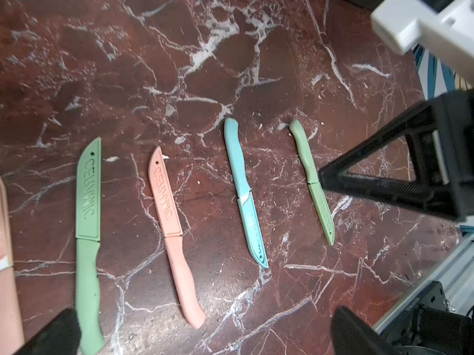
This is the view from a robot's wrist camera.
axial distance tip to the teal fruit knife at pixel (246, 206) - 191 mm
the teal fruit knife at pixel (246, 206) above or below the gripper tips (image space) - above
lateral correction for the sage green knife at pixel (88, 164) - left by 102 mm
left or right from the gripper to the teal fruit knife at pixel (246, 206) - right
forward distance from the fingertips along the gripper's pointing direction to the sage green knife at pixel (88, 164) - 145 mm
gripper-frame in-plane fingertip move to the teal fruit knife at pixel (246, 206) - right by 51 mm, down by 82 mm
